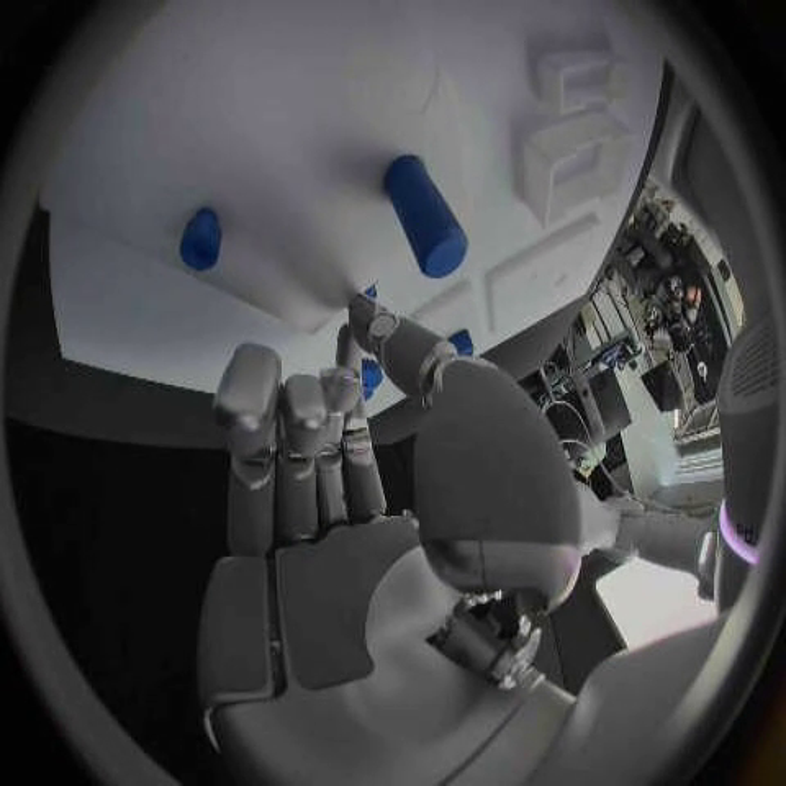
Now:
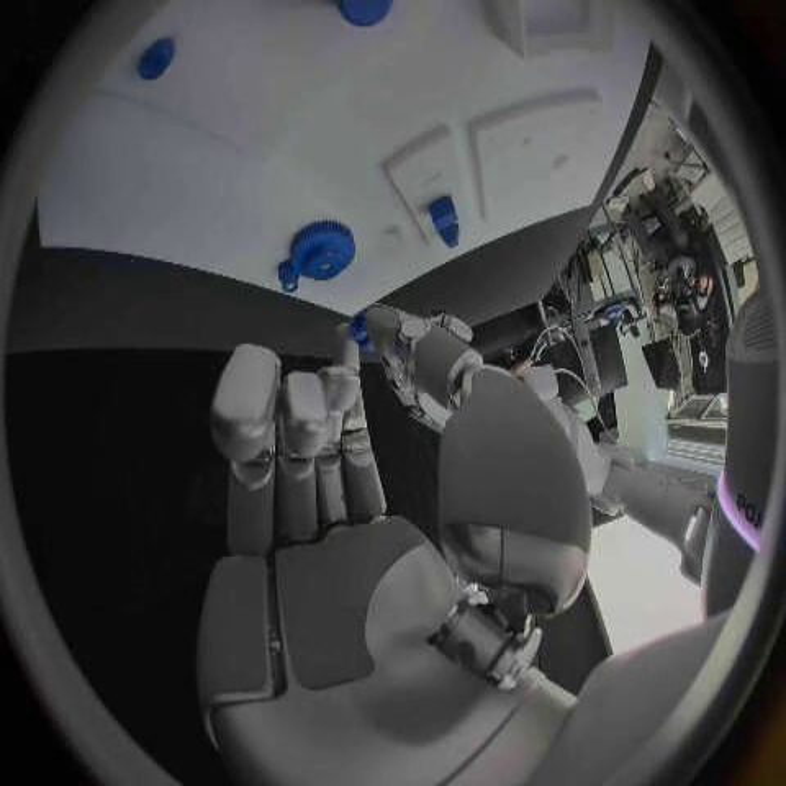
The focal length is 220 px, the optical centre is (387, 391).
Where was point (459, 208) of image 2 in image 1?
[474, 335]
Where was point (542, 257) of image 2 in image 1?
[542, 341]
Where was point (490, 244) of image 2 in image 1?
[497, 347]
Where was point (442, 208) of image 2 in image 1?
[461, 343]
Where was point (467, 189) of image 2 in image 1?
[480, 318]
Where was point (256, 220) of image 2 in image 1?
[293, 363]
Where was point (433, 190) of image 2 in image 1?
[453, 326]
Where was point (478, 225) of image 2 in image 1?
[489, 338]
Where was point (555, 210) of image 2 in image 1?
[555, 309]
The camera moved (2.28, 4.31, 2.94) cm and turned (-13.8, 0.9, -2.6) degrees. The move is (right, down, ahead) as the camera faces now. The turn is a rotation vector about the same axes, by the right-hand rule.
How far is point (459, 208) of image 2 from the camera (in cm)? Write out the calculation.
Same point in image 1: (474, 335)
Lens distortion: too large to triangulate
Depth ≈ 17.9 cm
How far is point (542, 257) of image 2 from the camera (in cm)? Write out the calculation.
Same point in image 1: (542, 341)
Lens distortion: too large to triangulate
Depth ≈ 30.8 cm
